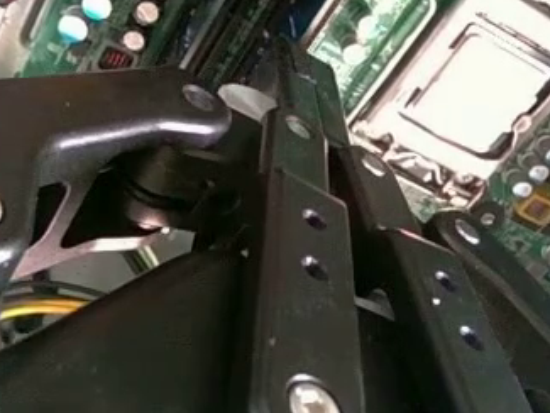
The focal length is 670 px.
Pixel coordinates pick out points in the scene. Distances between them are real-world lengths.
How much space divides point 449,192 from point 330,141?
9.4cm

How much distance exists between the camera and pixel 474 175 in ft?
0.70

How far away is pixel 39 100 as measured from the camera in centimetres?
9.4

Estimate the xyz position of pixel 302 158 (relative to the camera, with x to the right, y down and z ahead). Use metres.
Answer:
(0.005, -0.008, 0.115)

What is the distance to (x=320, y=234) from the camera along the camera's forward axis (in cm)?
9.5

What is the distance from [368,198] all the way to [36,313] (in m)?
0.13

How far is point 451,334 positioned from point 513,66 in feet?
0.41

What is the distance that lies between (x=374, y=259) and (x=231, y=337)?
3.4cm

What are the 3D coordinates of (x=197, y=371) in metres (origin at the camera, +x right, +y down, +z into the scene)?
(-0.009, 0.018, 0.075)

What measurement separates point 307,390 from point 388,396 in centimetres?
1.7

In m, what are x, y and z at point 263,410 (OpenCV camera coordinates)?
(-0.001, 0.019, 0.066)

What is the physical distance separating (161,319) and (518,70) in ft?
0.48

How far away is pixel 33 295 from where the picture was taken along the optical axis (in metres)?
0.21

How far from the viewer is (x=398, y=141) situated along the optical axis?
0.20 meters

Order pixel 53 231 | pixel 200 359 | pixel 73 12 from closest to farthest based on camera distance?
pixel 200 359 → pixel 53 231 → pixel 73 12

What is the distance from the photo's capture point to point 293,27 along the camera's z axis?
169 mm

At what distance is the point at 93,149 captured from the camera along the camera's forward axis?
0.317ft

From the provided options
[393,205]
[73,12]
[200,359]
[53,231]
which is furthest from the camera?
[73,12]

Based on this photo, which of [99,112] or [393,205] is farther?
[393,205]

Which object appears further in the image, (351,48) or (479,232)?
(351,48)

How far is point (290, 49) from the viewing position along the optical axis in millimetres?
157

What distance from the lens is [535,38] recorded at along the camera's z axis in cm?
18.5

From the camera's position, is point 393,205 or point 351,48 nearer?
point 393,205
